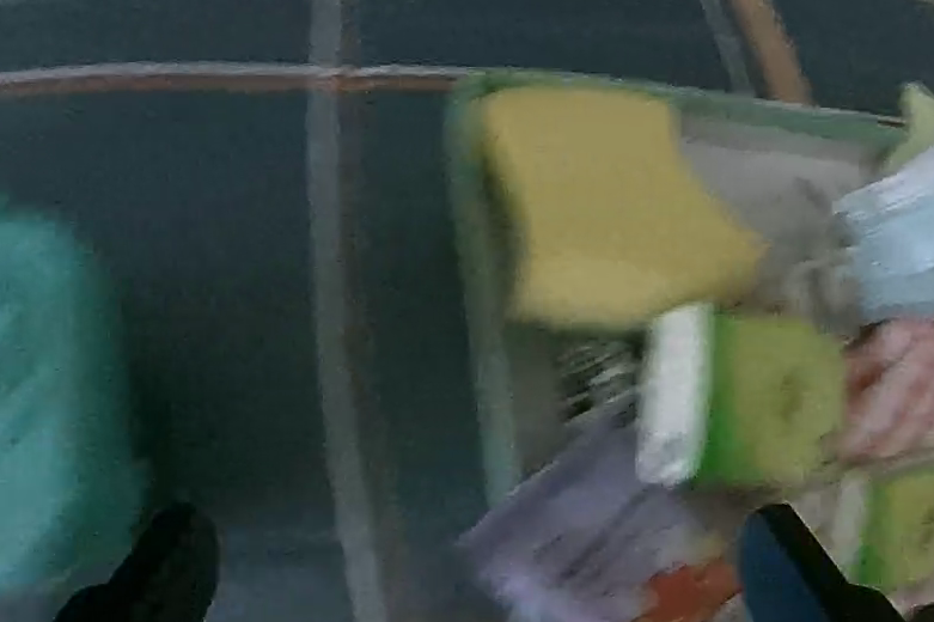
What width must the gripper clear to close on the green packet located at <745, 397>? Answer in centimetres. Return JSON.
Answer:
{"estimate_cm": 4.6}
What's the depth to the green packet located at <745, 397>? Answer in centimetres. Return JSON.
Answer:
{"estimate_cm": 18.3}
